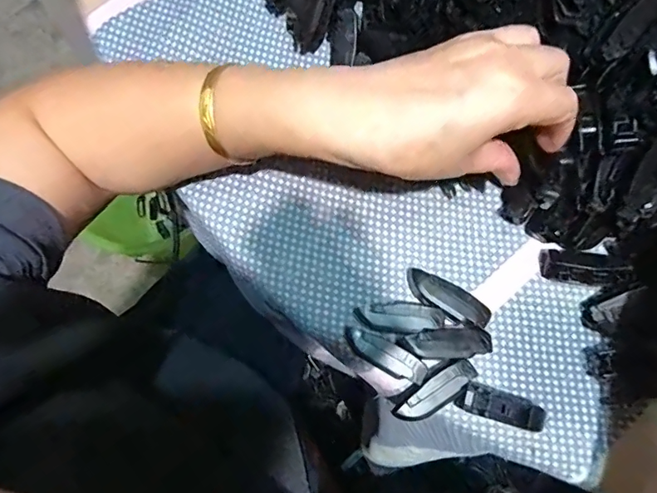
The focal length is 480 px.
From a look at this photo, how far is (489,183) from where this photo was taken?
0.33 metres

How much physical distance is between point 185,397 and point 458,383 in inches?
10.88

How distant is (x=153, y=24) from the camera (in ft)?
1.16

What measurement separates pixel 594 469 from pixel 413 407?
12.1 centimetres

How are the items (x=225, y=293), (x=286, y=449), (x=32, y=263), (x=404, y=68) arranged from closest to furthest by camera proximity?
(x=404, y=68) → (x=32, y=263) → (x=286, y=449) → (x=225, y=293)

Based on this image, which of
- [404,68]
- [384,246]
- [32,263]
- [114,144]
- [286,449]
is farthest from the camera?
[286,449]

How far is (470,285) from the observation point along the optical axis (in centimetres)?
31.1

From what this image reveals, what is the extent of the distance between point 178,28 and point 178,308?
15.33 inches

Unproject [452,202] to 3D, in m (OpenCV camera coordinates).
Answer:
(0.084, -0.030, 0.321)

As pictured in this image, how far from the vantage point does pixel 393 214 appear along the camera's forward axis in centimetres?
32.3

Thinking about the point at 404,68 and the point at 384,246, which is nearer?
the point at 404,68

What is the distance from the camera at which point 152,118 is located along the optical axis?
0.27 meters

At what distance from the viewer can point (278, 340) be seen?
26.90 inches

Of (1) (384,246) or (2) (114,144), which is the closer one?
(2) (114,144)

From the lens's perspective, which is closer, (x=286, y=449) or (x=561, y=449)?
(x=561, y=449)

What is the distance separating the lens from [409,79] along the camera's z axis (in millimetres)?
217

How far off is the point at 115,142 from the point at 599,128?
11.09 inches

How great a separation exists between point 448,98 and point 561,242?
0.492ft

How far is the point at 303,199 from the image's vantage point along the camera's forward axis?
12.67 inches

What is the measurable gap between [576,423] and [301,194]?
228mm

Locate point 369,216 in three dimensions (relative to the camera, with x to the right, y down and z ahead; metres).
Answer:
(0.028, -0.020, 0.322)

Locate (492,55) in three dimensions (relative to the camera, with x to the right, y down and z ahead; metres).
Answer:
(0.073, -0.085, 0.212)

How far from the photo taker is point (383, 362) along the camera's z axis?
0.29 m
